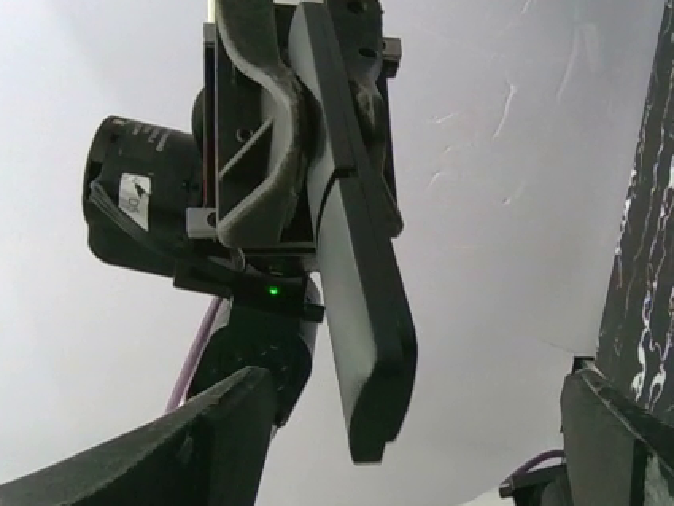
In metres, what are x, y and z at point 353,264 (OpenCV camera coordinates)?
(0.004, 0.003, 0.149)

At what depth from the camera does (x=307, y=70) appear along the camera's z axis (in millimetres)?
211

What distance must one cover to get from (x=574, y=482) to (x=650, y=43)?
699 mm

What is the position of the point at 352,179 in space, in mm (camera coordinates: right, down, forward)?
(4, -17, 167)

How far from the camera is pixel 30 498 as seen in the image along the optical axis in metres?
0.082

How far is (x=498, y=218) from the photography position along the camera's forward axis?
0.742 metres

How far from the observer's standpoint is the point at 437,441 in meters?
0.789

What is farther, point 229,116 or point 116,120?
point 116,120

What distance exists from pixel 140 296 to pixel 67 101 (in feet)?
0.675

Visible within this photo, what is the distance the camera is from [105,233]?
351 millimetres

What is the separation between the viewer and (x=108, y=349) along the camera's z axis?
30.77 inches

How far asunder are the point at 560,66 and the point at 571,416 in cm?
65.6

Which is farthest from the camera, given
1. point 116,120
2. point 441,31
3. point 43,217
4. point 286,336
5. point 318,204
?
point 43,217

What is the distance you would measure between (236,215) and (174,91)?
0.538 meters

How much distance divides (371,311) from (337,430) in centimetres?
67.8

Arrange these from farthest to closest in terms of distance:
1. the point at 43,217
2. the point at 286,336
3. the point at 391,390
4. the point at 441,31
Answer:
the point at 43,217 → the point at 441,31 → the point at 286,336 → the point at 391,390

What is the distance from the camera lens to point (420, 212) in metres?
0.743

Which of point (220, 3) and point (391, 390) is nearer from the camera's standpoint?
point (391, 390)

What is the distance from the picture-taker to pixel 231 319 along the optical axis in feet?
1.237

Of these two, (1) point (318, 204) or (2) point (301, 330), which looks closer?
(1) point (318, 204)

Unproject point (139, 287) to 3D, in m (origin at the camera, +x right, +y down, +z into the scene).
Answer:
(-0.205, 0.038, 0.770)

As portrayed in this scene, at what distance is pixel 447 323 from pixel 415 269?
0.237 ft

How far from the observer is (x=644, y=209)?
658mm
